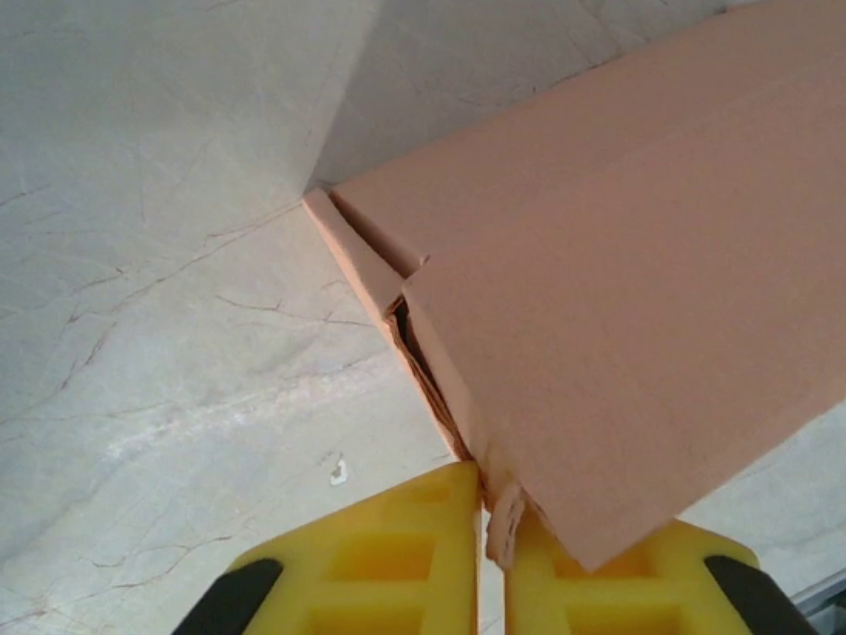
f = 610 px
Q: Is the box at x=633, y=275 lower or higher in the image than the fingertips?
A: higher
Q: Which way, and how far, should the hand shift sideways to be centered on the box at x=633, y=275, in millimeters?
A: right 20 mm
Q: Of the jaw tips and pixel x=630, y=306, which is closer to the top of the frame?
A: pixel x=630, y=306
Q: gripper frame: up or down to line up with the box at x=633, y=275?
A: up
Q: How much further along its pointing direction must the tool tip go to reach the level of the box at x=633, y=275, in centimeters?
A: about 0.9 cm
